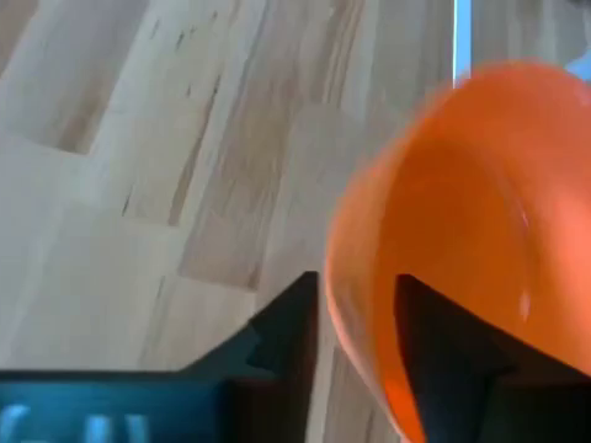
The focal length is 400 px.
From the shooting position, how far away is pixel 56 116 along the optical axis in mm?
182

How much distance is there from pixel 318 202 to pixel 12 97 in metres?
0.142

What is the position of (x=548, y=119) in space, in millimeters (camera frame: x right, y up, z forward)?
(84, 34, 125)

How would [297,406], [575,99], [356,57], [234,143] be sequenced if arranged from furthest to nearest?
[356,57] > [234,143] > [575,99] > [297,406]

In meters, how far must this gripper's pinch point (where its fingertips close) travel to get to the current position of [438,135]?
0.061

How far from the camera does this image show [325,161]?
0.720 ft

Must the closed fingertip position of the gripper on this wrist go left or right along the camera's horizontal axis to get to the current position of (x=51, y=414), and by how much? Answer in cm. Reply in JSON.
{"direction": "left", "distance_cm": 4.1}

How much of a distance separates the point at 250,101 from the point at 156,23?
0.060m

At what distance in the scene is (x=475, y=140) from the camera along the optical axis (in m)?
0.134

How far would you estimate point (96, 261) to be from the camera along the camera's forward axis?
0.562 ft

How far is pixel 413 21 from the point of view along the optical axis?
0.897 ft

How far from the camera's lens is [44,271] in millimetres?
165

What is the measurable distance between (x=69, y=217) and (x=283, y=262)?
94 mm

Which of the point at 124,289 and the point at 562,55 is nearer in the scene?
the point at 124,289

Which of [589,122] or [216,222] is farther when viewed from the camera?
[216,222]

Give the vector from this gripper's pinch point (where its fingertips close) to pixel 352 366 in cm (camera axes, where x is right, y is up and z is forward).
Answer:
(0.9, -5.1, 8.4)

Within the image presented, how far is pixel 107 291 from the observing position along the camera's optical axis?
0.170 m

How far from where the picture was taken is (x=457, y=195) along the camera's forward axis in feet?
0.457

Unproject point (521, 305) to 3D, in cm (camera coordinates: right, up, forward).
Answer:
(8.8, -3.3, 14.7)

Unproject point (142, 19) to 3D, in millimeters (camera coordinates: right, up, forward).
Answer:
(-77, 102, 208)

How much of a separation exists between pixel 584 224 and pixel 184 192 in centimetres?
16.6

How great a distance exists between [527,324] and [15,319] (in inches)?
7.66

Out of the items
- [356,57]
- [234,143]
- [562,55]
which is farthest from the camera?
[562,55]

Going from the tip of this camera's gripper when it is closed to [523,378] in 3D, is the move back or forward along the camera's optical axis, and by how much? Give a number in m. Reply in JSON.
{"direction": "back", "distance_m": 0.055}

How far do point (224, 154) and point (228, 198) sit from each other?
2.3cm

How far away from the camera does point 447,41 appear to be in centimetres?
28.0

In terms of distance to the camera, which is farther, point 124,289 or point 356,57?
point 356,57
